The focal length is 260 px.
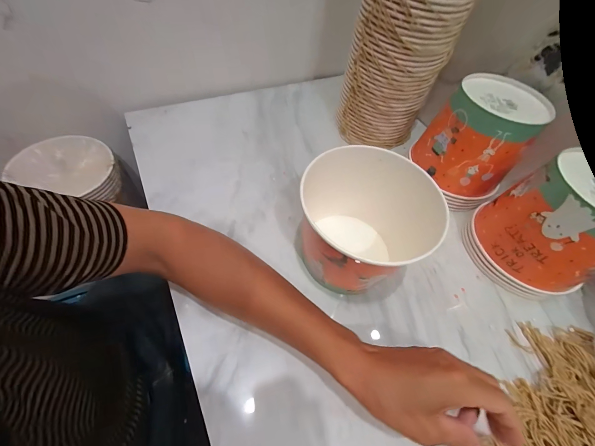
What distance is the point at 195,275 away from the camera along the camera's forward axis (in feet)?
0.89

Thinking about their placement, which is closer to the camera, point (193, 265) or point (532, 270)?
point (193, 265)

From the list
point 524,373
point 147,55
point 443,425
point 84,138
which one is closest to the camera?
point 443,425

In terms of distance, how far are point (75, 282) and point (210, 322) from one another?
0.15m

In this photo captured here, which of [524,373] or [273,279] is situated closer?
[273,279]

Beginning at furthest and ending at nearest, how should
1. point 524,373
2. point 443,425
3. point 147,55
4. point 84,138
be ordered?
point 147,55 > point 84,138 > point 524,373 > point 443,425

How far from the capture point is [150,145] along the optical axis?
1.627 feet

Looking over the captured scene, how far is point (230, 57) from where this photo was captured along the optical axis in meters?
0.67

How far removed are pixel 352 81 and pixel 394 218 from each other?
0.873ft

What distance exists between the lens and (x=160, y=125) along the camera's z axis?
0.53m

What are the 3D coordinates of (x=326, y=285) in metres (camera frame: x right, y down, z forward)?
(0.039, 0.086, 0.364)

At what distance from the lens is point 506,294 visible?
388 mm

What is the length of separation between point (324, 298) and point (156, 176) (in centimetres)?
35.1

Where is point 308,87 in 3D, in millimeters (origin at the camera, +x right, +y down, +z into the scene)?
(27, -326, 638)

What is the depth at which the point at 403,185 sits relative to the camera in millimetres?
365

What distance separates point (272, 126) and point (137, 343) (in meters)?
0.45

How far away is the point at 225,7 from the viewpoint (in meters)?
0.57

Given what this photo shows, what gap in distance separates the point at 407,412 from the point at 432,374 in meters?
0.04

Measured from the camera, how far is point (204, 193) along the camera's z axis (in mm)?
446

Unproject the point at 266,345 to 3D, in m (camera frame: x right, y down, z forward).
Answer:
(-0.037, 0.146, 0.316)

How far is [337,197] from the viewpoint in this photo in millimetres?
404

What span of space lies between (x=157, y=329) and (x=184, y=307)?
0.569 feet

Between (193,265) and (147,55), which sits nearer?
(193,265)
